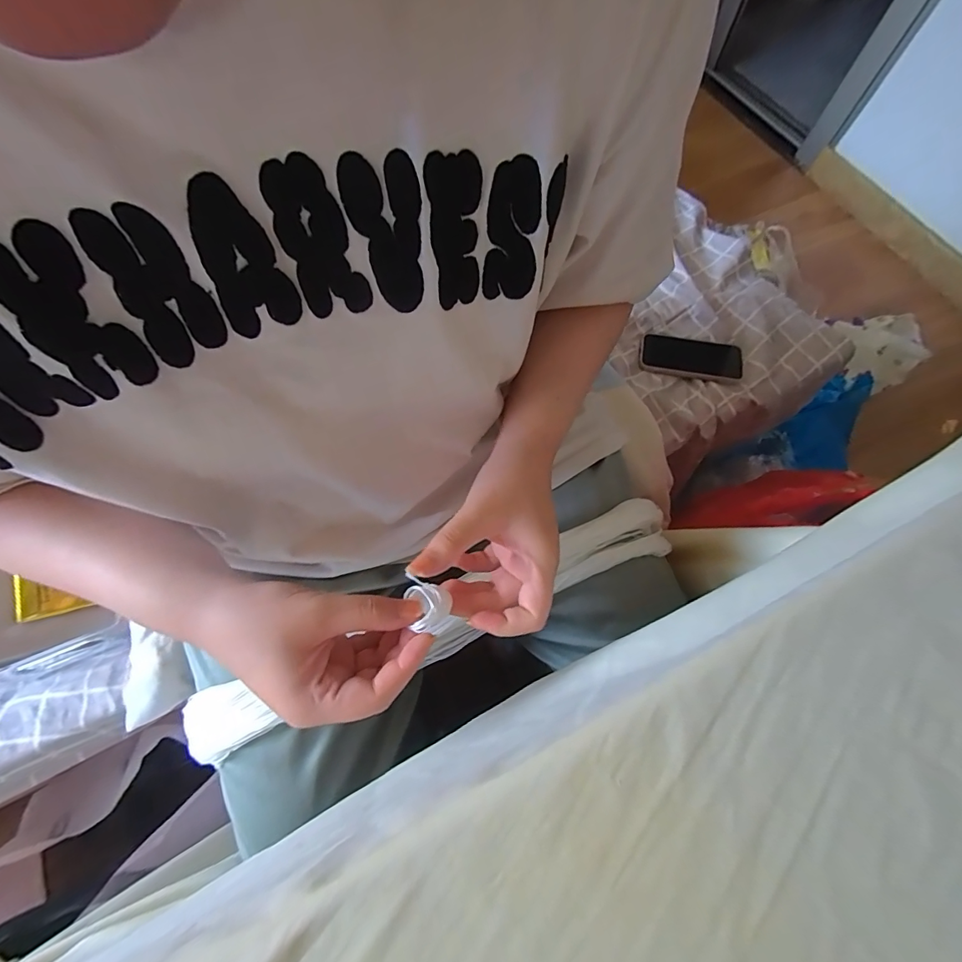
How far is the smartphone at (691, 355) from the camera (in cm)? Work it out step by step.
Opposite edges: (640, 351), (743, 366)
Physical size across the line of sight ≈ 15.7 cm
Size in the image = √((743 − 640)² + (366 − 351)²) = 104 px
Focal length ≈ 440 px
Distance = focal length × physical size ÷ size in the image = 440 × 15.7 ÷ 104 = 66.4 cm
